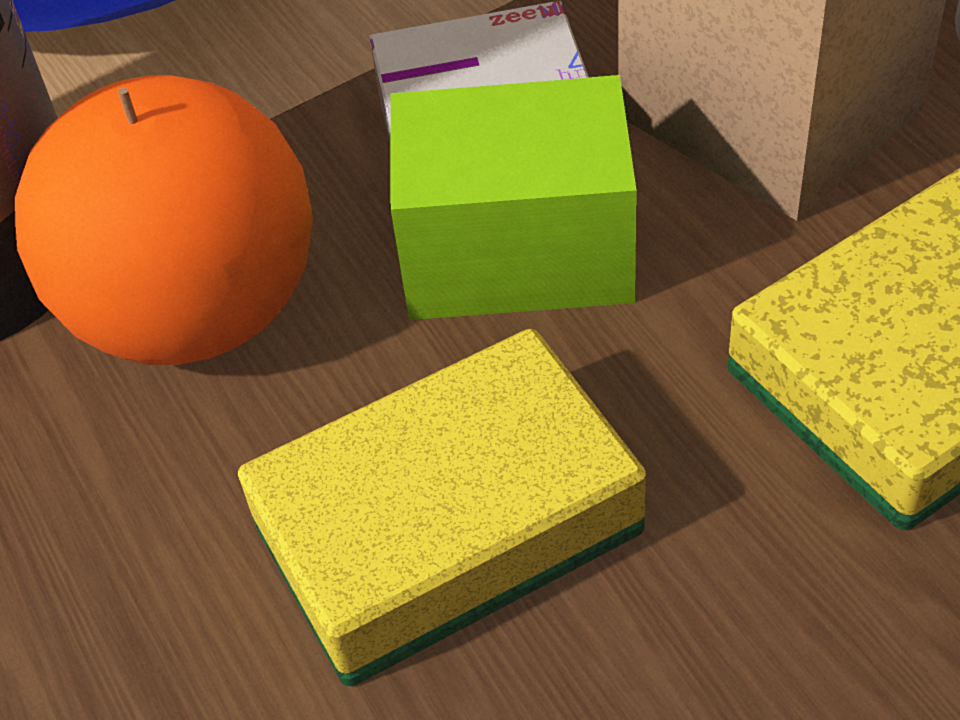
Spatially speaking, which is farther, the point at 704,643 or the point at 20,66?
the point at 20,66

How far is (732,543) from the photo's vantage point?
38.6 cm

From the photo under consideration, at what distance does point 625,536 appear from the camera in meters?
0.385

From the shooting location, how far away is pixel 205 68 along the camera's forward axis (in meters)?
0.516

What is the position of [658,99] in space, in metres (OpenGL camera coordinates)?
(0.055, 0.080, -0.465)

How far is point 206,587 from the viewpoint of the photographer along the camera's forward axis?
1.275 feet

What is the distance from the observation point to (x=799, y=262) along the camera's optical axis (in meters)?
0.443

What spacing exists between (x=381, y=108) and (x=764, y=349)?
0.168m

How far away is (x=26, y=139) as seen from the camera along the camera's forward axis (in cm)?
41.8

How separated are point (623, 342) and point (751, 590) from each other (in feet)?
0.281

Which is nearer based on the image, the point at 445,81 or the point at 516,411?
the point at 516,411

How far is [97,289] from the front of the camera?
0.387 metres

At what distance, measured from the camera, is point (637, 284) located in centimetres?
44.2

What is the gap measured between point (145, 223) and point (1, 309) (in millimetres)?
81

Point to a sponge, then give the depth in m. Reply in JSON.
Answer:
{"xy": [443, 503], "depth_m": 0.366}

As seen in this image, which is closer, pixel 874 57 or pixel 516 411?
pixel 516 411

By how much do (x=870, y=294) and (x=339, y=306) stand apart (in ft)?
0.496

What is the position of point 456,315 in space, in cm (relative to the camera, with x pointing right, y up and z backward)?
(-0.7, 1.3, -43.9)
